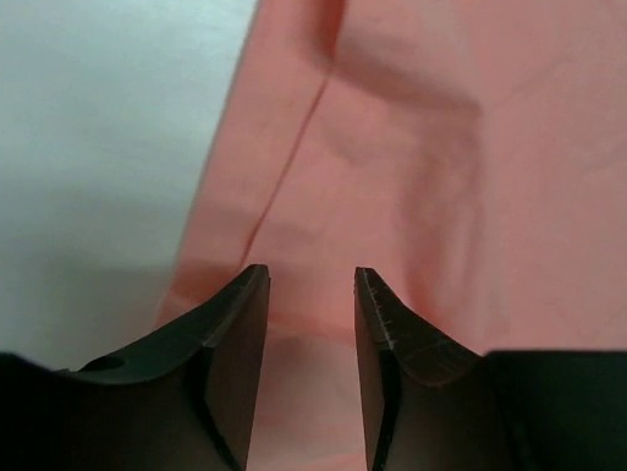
- Is distance camera to the point at (164, 0) smaller than 9.5 inches? Answer yes or no.
- yes
- Check the photo: how much farther is the point at (538, 163) than the point at (73, 365) in inches? No need to be exact.
- 2 inches
- Is the point at (179, 105) more than 20 inches from where the picture was taken? Answer yes or no.
- no
- What's the distance to the point at (47, 21) from the camera position in inches? No need to be exact.
- 6 inches
